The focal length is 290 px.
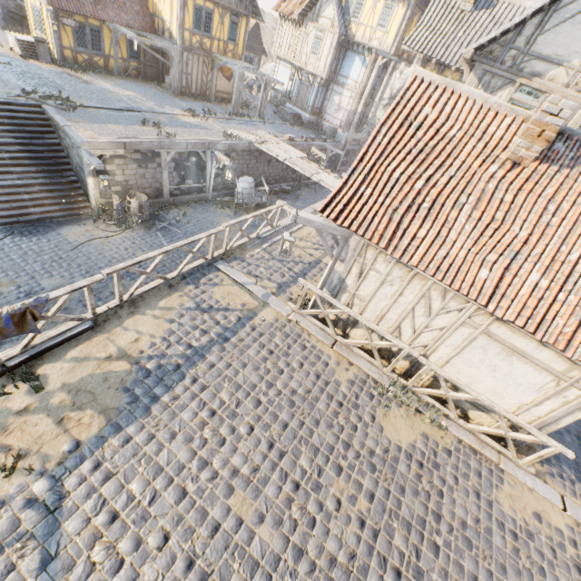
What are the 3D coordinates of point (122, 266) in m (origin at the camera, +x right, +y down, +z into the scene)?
(-3.53, -0.50, 6.09)

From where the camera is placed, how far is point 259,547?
439 centimetres

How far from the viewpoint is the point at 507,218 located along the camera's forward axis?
607cm

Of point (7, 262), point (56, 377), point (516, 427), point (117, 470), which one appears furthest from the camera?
point (7, 262)

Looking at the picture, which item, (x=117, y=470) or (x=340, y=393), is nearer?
(x=117, y=470)

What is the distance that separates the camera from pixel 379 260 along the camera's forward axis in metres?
6.64

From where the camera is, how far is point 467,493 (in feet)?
19.6

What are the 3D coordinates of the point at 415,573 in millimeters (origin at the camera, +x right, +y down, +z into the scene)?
(2034, 4609, 4734)

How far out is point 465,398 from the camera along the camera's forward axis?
668 centimetres

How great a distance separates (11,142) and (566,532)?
72.3 feet

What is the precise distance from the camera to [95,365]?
18.5 ft

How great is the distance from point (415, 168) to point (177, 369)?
6817mm

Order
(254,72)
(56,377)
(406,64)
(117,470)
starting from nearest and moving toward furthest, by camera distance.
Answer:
(117,470) < (56,377) < (254,72) < (406,64)

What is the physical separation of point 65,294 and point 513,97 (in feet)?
48.2

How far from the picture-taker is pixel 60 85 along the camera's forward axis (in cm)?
1608

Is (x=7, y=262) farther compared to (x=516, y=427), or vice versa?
(x=7, y=262)

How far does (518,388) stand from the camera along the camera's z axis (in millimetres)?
6281

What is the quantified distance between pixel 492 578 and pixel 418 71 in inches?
412

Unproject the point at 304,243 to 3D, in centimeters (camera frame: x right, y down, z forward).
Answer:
(55, -184, 1142)

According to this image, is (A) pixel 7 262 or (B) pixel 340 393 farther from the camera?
(A) pixel 7 262

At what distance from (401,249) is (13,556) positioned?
769 centimetres

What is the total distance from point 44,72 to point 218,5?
480 inches

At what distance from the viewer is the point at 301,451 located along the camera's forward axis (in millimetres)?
5602
